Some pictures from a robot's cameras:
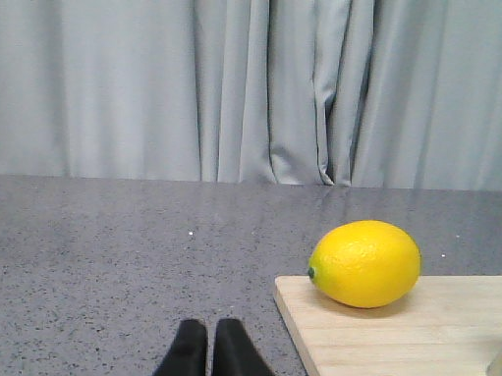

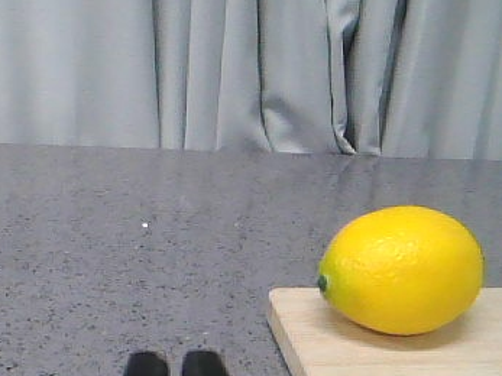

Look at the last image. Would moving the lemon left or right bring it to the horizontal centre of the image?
left
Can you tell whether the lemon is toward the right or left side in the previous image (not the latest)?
right
